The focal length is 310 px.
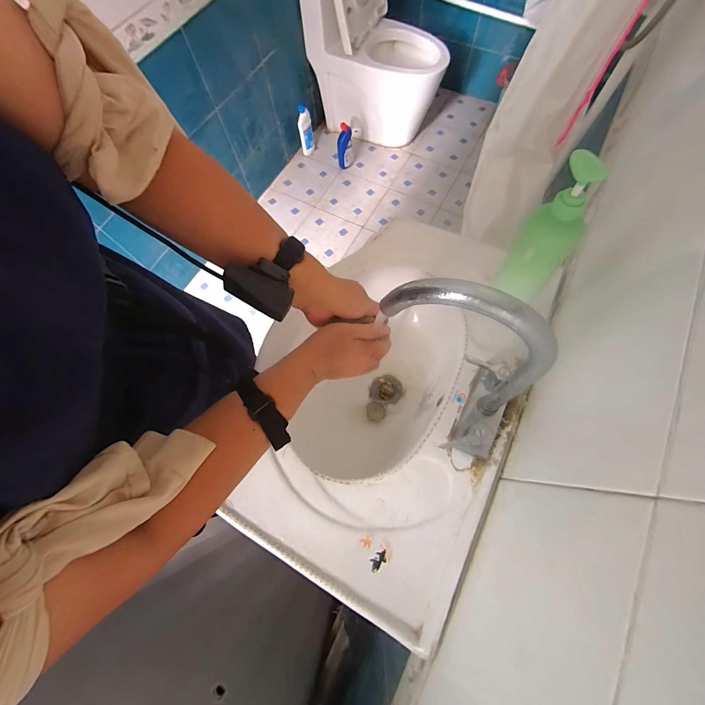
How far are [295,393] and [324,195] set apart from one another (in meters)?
1.723

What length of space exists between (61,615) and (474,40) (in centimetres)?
278.8

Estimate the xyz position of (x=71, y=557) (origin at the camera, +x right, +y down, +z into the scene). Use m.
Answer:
(-0.180, 0.131, 0.196)

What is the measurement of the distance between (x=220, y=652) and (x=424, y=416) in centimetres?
54.5

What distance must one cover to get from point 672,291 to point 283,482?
0.600m

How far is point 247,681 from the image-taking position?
53.9cm

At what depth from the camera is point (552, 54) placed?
612 millimetres

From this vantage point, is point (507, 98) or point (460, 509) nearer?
point (460, 509)

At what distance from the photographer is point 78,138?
8.39 inches

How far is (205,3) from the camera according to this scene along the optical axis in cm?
107.2

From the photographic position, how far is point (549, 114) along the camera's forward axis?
65.6 centimetres

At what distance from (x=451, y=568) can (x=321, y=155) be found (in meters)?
2.135

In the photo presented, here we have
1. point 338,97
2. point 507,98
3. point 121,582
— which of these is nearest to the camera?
point 121,582

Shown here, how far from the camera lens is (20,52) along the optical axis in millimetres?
182

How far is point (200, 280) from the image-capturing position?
61.47 inches

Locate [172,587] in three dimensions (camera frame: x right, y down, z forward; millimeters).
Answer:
(-369, 482, 626)

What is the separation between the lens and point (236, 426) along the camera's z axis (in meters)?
0.305

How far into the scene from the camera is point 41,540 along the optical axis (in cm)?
19.0

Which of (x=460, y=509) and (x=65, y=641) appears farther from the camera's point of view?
(x=460, y=509)

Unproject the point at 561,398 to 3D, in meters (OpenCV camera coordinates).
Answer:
(0.309, 0.068, 0.451)

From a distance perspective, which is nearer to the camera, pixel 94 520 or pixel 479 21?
pixel 94 520

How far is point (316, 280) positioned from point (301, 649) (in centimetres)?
85.3

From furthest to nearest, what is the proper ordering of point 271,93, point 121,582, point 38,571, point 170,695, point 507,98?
point 271,93, point 507,98, point 170,695, point 121,582, point 38,571
